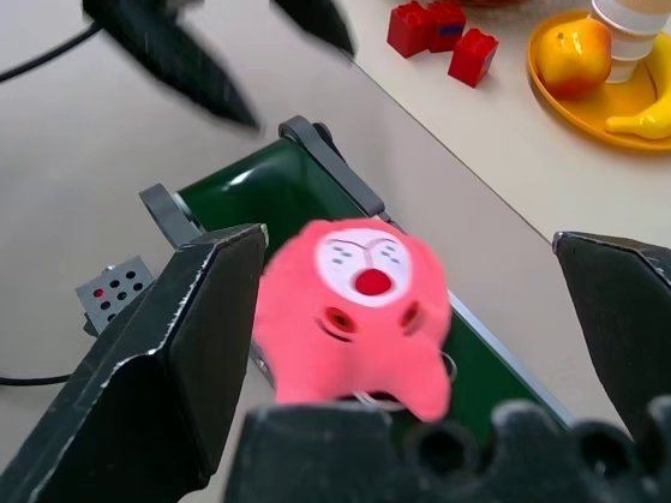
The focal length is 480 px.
1. To help someone find the pink plush, should I tell them to look right of the toy in the image?
no
2. After mirroring the image top-to-bottom, which would appear higher, the toy or the pink plush?
the pink plush
3. With y measured downward from the top of the image, whose center has the lower y number, the toy or the pink plush?
the toy
4. Which side of centre would the toy appear on in a copy of this photo wrongly mirrored left-to-right once, right or left?
left
